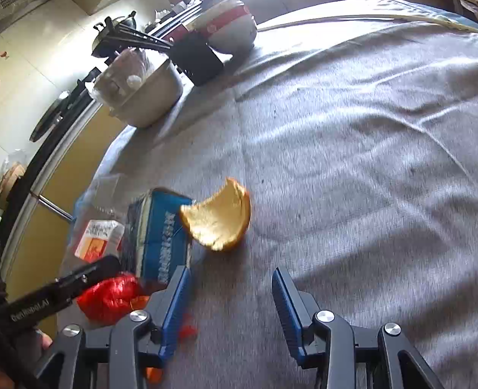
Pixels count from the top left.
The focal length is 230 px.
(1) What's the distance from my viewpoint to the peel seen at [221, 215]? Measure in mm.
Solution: approximately 168mm
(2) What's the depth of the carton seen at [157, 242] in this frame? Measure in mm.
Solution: approximately 156mm
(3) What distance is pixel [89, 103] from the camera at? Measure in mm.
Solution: approximately 575mm
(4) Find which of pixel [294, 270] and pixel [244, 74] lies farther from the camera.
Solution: pixel [244, 74]
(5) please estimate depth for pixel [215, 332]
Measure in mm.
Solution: approximately 133mm
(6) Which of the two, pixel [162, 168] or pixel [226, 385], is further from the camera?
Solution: pixel [162, 168]
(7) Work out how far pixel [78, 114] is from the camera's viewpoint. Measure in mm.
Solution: approximately 544mm
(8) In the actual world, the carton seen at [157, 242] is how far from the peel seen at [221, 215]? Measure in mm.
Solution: approximately 50mm
